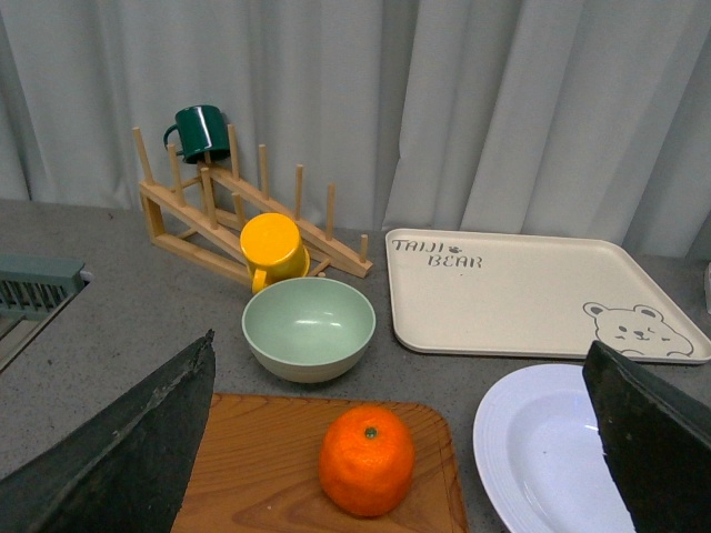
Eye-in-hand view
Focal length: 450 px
<question>What's the camera depth reading for the spot at pixel 350,159? Answer in cm. Round it. Answer in JSON.</question>
<answer>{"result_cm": 67}</answer>
<question>Range to the orange at 367,460? Answer in cm. Round it. Answer in JSON.</question>
<answer>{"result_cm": 31}</answer>
<question>Let me know the depth of the spot at pixel 433,459. Answer in cm. Round it. Answer in JSON.</question>
<answer>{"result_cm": 39}</answer>
<question>Report the point-to-point distance between the spot at pixel 672,118 and the spot at pixel 433,459. Answer in cm. Round it. Answer in JSON.</question>
<answer>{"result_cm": 59}</answer>
<question>In this image, which is closer: the spot at pixel 108,314 or the spot at pixel 313,126? Answer in JSON.</question>
<answer>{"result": "spot at pixel 108,314"}</answer>
